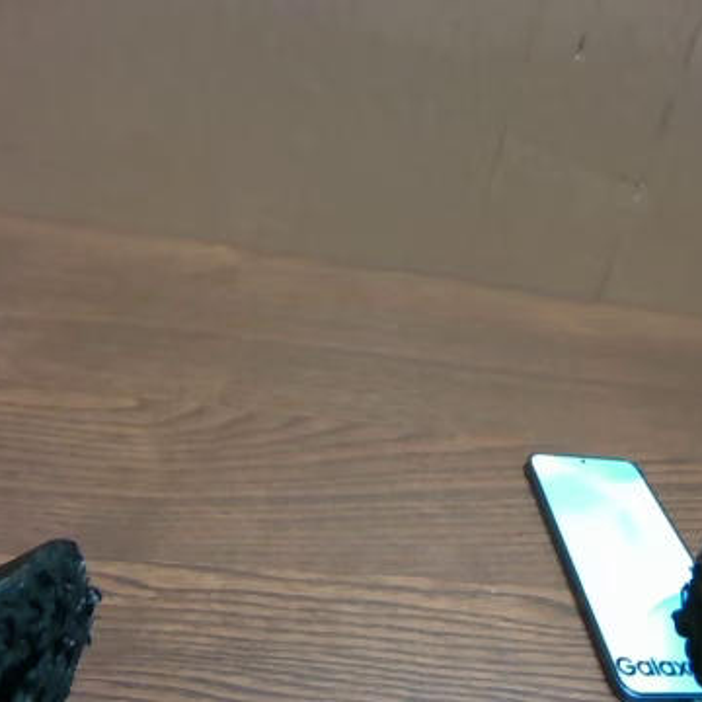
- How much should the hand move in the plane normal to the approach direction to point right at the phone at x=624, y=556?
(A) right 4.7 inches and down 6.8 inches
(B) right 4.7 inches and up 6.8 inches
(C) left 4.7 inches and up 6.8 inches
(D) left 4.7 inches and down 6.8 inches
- A
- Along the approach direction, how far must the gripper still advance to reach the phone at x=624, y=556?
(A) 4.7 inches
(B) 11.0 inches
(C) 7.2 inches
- C
